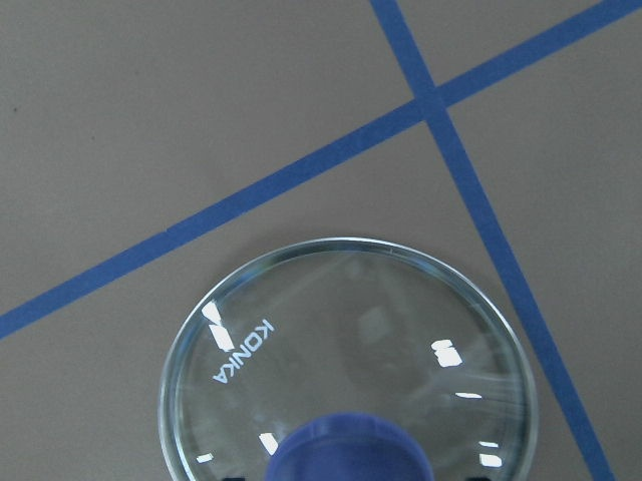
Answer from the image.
From the viewpoint of this photo, the spot at pixel x=602, y=320 is 221 mm away.
The range from the camera to the spot at pixel x=3, y=80 is 209 mm.
In camera coordinates, the spot at pixel x=85, y=36 has a depth of 205 mm.
Seen from the camera, the spot at pixel x=196, y=201 lies at a depth of 217 mm.
The spot at pixel x=3, y=80 lies at a distance from the spot at pixel x=85, y=36 of about 44 mm.
